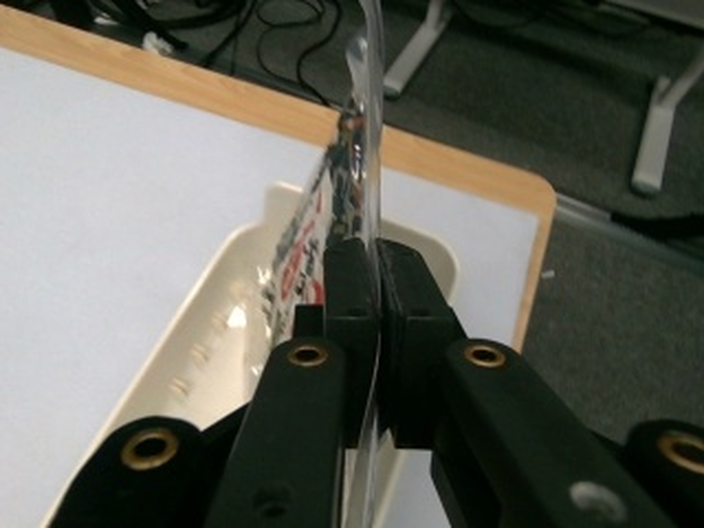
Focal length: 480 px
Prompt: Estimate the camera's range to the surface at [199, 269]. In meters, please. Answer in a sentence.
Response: Along the camera's viewing axis, the surface at [199, 269] is 0.352 m out.

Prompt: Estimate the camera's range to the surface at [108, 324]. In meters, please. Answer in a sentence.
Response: Along the camera's viewing axis, the surface at [108, 324] is 0.324 m out.

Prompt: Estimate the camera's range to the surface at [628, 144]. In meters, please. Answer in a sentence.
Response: Along the camera's viewing axis, the surface at [628, 144] is 1.368 m out.

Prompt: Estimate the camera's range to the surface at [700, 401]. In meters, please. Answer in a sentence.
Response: Along the camera's viewing axis, the surface at [700, 401] is 1.010 m out.

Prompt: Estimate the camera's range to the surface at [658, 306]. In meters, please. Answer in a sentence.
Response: Along the camera's viewing axis, the surface at [658, 306] is 1.109 m out.

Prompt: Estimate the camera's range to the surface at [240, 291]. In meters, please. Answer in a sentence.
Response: Along the camera's viewing axis, the surface at [240, 291] is 0.328 m out.

